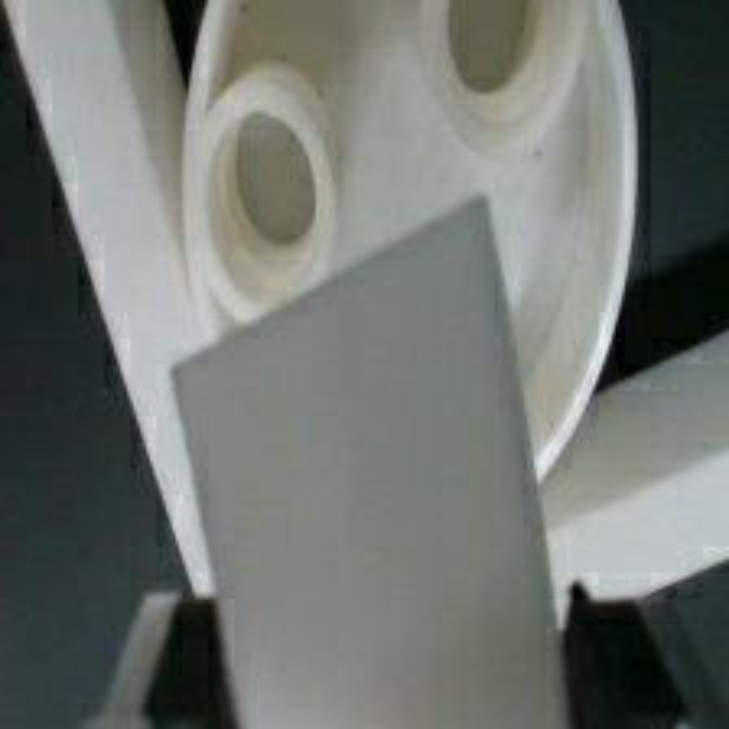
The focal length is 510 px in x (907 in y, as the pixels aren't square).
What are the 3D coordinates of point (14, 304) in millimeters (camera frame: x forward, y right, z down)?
(151, -104, -9)

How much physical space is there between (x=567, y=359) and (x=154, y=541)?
0.441 ft

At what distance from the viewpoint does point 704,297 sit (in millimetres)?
153

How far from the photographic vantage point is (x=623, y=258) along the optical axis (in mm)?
119

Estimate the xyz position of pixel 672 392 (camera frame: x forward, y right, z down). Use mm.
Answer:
(149, 87, 5)

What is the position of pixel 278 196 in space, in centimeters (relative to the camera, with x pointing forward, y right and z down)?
(13.6, -2.4, -2.4)

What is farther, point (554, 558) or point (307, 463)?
point (554, 558)

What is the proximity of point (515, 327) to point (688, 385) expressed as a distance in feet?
0.168

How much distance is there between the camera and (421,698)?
0.055m

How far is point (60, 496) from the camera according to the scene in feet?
0.550

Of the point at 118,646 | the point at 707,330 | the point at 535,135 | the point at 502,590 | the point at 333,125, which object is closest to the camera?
the point at 502,590

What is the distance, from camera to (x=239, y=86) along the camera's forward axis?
0.109 m

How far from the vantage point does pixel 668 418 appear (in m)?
0.144

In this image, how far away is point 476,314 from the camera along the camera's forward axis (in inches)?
1.93

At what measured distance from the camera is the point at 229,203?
0.425ft

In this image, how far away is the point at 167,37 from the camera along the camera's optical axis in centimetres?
12.9

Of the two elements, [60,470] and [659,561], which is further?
[60,470]

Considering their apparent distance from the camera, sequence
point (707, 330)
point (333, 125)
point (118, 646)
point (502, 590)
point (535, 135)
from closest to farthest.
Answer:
point (502, 590) < point (535, 135) < point (333, 125) < point (707, 330) < point (118, 646)

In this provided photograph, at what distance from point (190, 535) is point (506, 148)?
0.095 m

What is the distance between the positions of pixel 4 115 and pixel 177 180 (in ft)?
0.186

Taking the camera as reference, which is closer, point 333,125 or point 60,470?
point 333,125

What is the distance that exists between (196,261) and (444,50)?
0.060 m

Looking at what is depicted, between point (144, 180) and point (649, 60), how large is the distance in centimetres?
12.8
